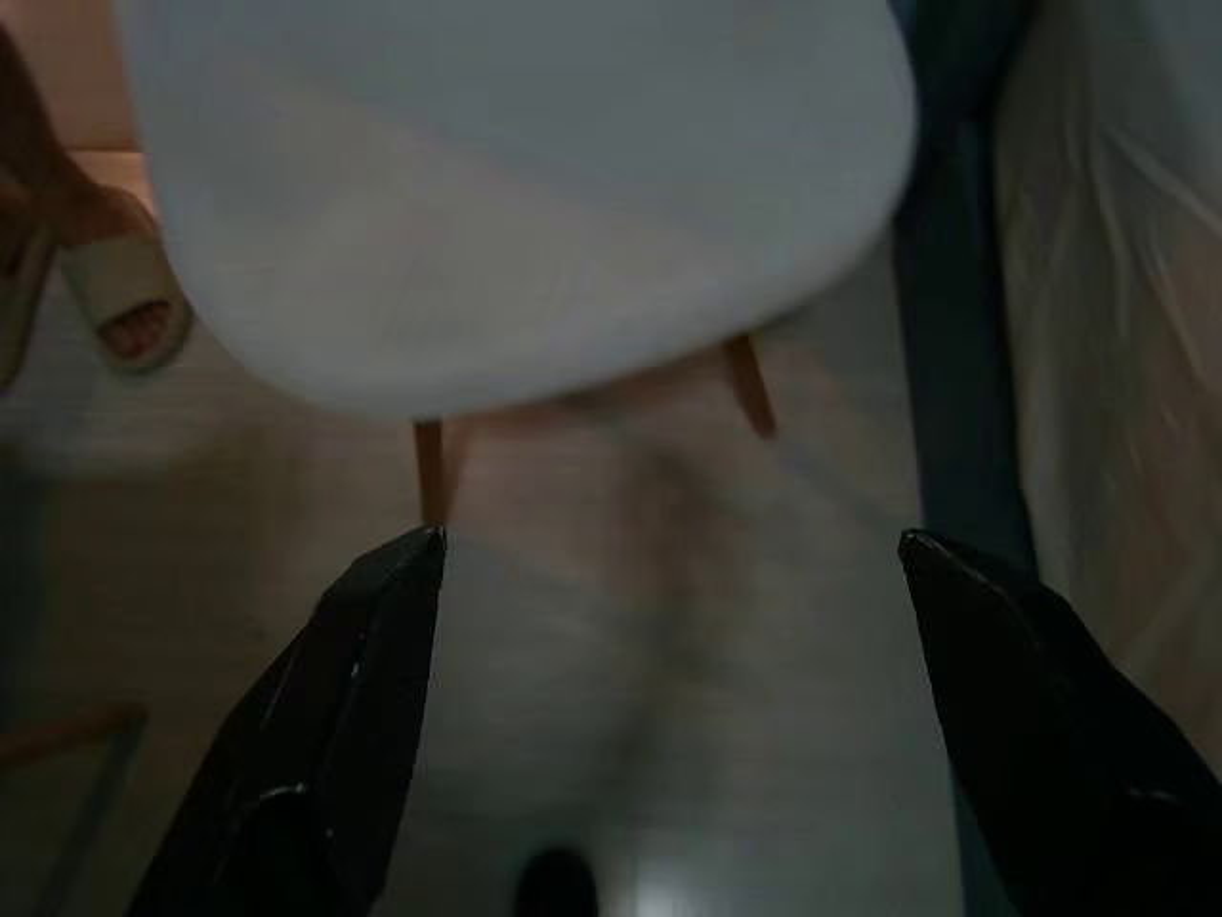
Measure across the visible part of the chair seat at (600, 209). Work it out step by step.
Real span ≈ 39.9 cm
Endpoints: (161, 209), (894, 209)
Span in the image = 894 - 161 = 733 px
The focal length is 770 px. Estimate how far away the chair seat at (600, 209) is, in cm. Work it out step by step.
Depth = focal length · real span / span in the image = 770 · 39.9 / 733 = 41.9 cm
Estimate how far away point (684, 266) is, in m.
0.401
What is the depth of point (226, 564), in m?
0.825
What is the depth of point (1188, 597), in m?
0.354
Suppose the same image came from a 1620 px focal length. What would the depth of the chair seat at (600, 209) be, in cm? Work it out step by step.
Depth = focal length · real span / span in the image = 1620 · 39.9 / 733 = 88.2 cm
